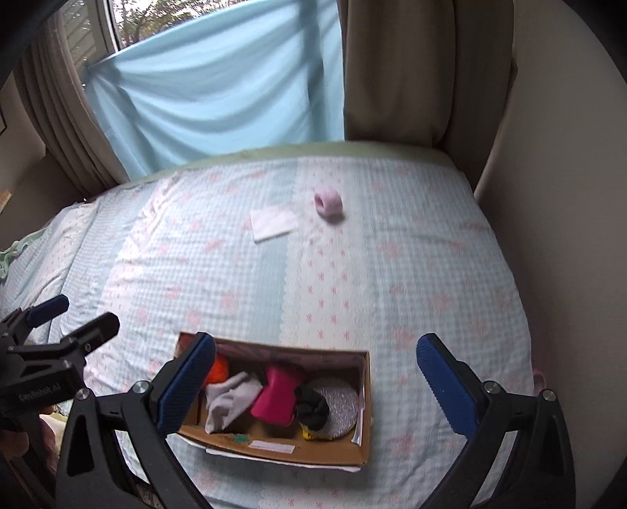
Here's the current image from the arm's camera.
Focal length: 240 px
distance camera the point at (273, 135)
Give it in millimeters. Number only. 961
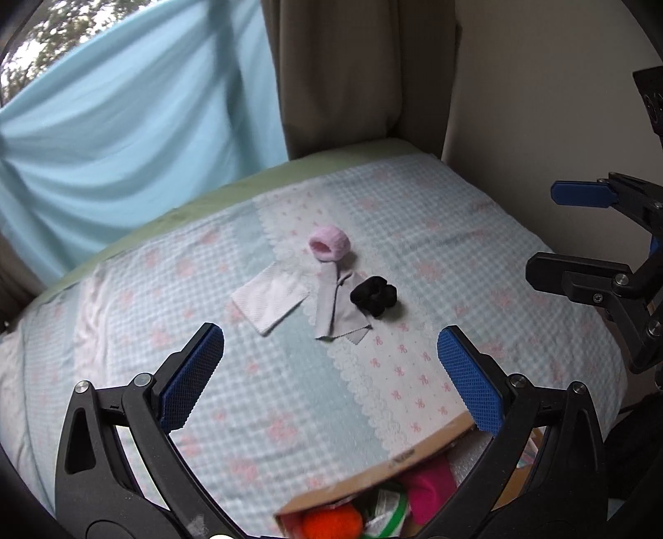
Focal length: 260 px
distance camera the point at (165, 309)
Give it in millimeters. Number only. 415
